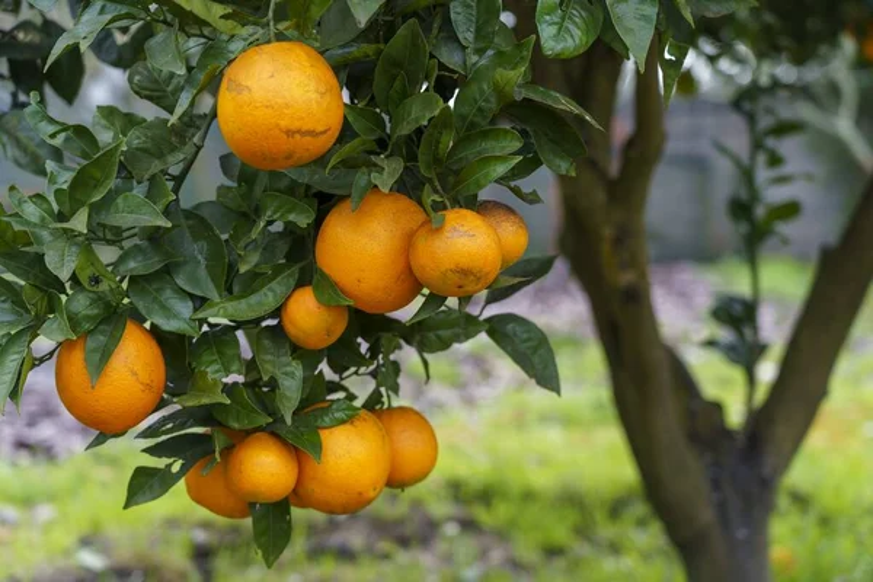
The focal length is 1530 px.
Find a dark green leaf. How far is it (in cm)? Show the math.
Location: (255, 297)
Edge pixels: (195, 317), (299, 272)
Size in pixels = sqrt((299 - 195)**2 + (317 - 272)**2) = 113 px
True size ~ 7.4 cm
Distance from the camera = focal length * true size / size in pixels = 1530 * 7.4 / 113 = 100.2 cm
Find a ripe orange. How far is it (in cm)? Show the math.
Location: (280, 105)
Edge pixels: (256, 168), (303, 44)
Size in pixels = sqrt((303 - 256)**2 + (168 - 44)**2) = 133 px
True size ~ 7.8 cm
Distance from the camera = focal length * true size / size in pixels = 1530 * 7.8 / 133 = 89.7 cm
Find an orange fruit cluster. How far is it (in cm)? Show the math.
Location: (322, 479)
Edge pixels: (188, 491), (435, 444)
Size in pixels = sqrt((435 - 188)**2 + (491 - 444)**2) = 251 px
True size ~ 17.4 cm
Distance from the camera = focal length * true size / size in pixels = 1530 * 17.4 / 251 = 106.1 cm
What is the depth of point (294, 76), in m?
0.904
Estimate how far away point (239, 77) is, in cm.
90.7
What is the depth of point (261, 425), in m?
1.040
